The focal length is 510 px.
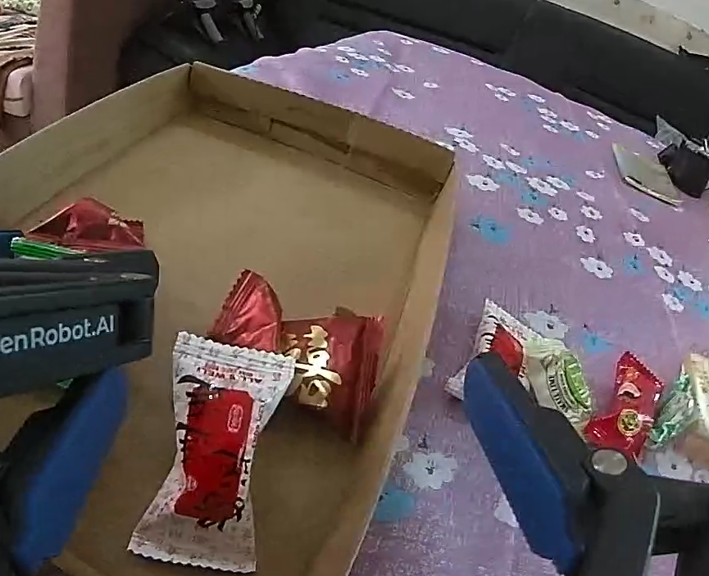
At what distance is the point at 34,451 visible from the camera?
0.236ft

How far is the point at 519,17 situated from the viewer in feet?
4.46

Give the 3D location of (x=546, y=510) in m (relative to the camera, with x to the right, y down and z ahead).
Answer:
(0.033, 0.038, 0.076)

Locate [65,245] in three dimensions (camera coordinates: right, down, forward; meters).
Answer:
(-0.111, -0.014, 0.171)

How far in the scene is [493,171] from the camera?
0.41 meters

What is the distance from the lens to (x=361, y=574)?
147mm

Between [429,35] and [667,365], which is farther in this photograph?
[429,35]

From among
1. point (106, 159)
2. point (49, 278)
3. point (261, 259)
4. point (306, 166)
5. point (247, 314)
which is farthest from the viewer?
point (306, 166)

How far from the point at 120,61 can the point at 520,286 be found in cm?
134.9

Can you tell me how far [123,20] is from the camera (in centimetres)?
113.0

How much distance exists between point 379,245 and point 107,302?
0.20m

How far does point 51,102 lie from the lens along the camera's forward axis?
3.835 ft

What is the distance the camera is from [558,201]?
394mm

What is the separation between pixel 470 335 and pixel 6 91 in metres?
1.58

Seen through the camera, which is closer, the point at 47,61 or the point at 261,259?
the point at 261,259

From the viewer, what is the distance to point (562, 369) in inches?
8.56

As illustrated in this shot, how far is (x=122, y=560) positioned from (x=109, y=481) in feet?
0.09

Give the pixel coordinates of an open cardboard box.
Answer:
[430,257]

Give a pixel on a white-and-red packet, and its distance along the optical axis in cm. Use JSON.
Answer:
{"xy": [217, 446], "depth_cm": 14.0}
